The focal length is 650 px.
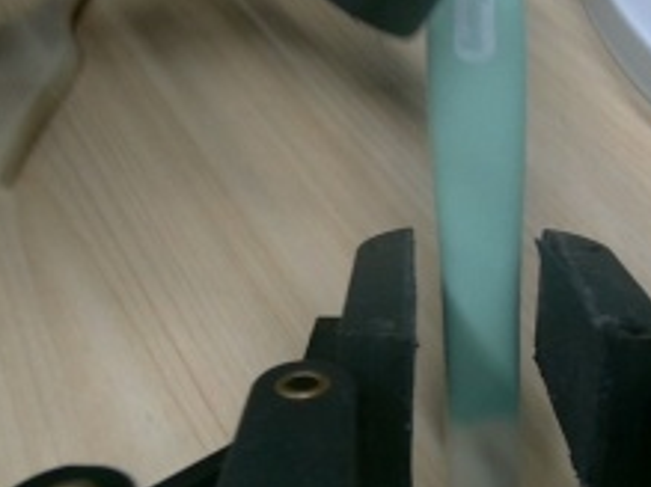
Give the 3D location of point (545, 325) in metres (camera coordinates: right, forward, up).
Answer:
(0.032, 0.090, -0.012)

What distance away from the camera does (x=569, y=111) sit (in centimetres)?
14.4

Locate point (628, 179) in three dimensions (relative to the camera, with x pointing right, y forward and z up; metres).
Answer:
(0.066, 0.132, 0.014)

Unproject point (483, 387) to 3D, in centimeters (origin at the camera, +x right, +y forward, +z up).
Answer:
(2.3, 9.1, -2.1)

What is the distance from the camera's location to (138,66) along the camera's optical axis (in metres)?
0.181

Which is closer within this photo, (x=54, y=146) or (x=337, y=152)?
(x=337, y=152)

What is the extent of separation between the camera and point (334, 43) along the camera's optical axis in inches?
6.72

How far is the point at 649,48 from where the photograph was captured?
0.440 ft

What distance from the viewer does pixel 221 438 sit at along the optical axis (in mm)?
126

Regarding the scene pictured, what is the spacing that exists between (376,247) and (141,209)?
8.1 centimetres

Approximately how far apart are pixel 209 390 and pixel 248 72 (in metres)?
0.084

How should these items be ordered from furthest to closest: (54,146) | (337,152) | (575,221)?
(54,146) > (337,152) > (575,221)

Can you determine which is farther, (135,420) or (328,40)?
(328,40)

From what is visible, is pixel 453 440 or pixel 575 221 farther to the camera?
pixel 575 221

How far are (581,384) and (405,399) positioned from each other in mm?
22

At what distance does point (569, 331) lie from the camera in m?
0.079

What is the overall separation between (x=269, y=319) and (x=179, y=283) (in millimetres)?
22

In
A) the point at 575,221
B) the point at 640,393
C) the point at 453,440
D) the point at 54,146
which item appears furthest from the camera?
the point at 54,146

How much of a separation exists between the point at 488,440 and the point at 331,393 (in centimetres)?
3.6

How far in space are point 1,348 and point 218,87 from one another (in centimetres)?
7.8

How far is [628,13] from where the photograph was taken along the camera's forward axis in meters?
0.139

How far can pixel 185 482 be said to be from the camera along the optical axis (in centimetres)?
6.8

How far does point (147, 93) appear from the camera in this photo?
0.576ft
